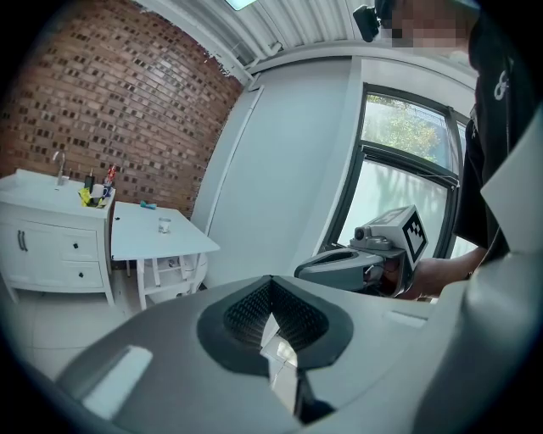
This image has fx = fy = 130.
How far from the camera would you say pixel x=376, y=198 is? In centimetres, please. 78.5 cm.
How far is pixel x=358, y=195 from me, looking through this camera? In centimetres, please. 84.7 cm.
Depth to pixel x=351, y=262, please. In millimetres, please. 126 mm.
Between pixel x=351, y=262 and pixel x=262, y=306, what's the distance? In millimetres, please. 106 mm.
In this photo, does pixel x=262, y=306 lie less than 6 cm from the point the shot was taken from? No.
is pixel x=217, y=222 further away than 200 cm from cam No.
